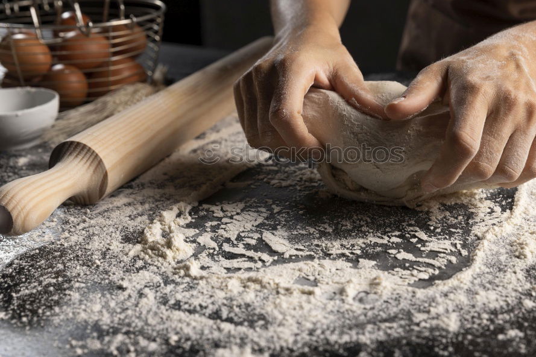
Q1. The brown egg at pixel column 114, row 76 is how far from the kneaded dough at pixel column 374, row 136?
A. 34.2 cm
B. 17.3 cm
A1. A

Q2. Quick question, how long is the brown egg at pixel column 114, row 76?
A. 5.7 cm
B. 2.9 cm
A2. A

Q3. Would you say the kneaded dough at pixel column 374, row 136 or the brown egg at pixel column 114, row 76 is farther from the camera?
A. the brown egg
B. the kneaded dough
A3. A

